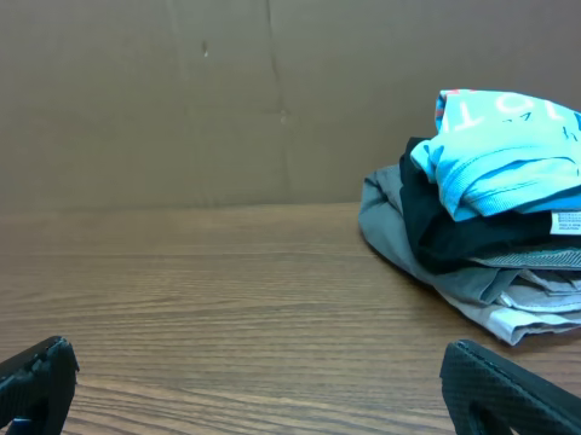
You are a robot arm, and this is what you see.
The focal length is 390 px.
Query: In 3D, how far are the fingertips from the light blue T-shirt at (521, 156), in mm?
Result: 324 millimeters
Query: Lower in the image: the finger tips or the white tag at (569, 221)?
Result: the finger tips
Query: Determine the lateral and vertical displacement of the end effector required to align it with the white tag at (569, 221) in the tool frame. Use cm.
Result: 23.8 centimeters right, 5.7 centimeters down
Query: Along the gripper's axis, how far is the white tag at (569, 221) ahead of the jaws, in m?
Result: 0.200 meters
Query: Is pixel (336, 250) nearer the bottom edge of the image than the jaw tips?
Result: no
